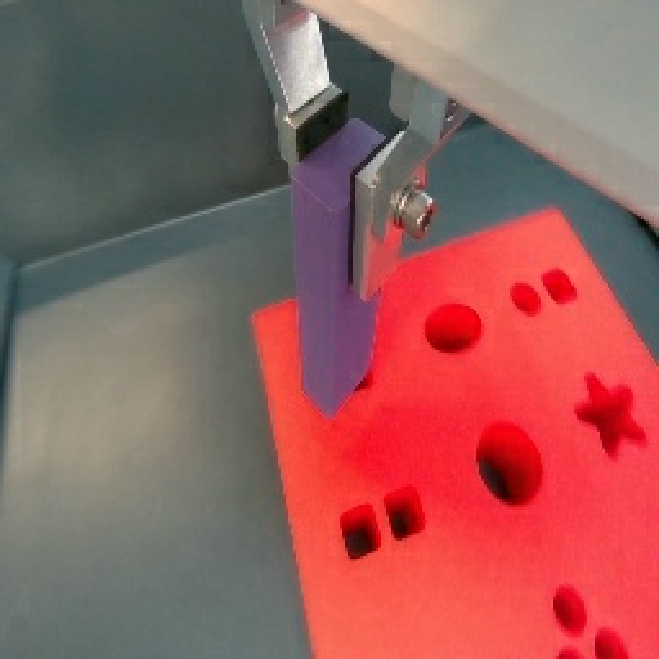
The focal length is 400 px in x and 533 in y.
Distance of the spot at (274, 487) from the lens in cm?
About 26.7 centimetres.

Distance of the spot at (544, 559) from the lens in cm?
About 19.9 centimetres.

Distance of the spot at (444, 256) from the lens in cm?
About 27.6 centimetres.

Distance of the spot at (510, 238) from the lens in cm?
About 28.0 centimetres.

Distance of the spot at (153, 631) from the lens in cm?
About 23.5 centimetres.

Distance of the spot at (315, 559) from the lens in cm?
About 20.3 centimetres.

From the camera, how far is the spot at (91, 266) in cm?
About 34.6 centimetres.

dist the spot at (274, 487) to the spot at (544, 559) in cm?
About 15.8 centimetres.

